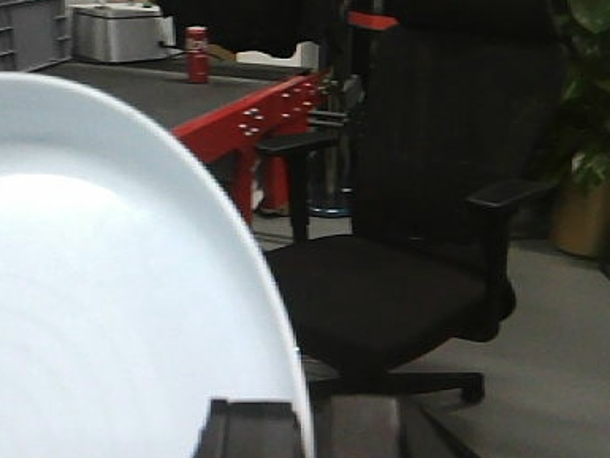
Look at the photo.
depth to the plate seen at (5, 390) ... 16.9 centimeters
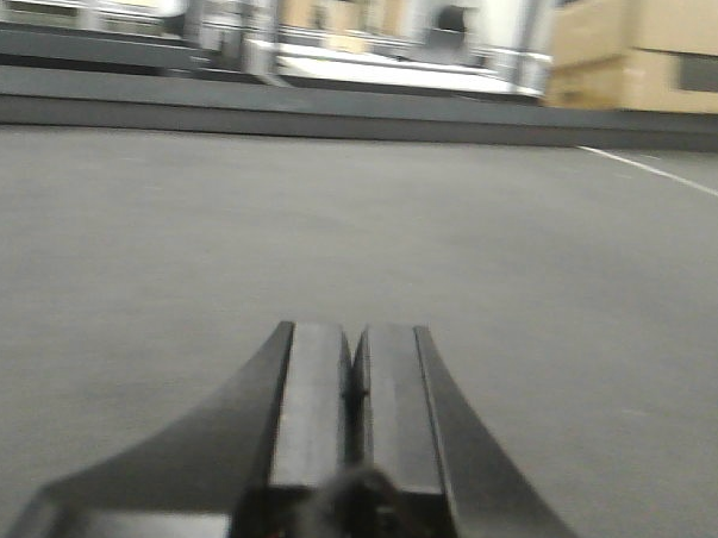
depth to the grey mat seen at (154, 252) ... 50.4 centimeters
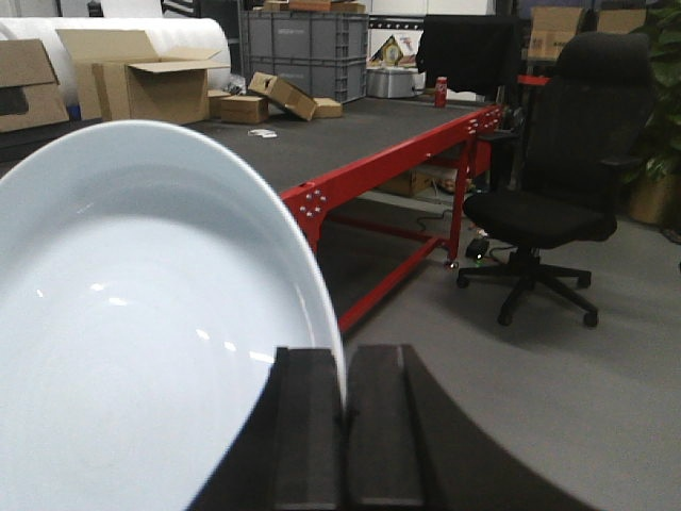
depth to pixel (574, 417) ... 165.9 centimeters
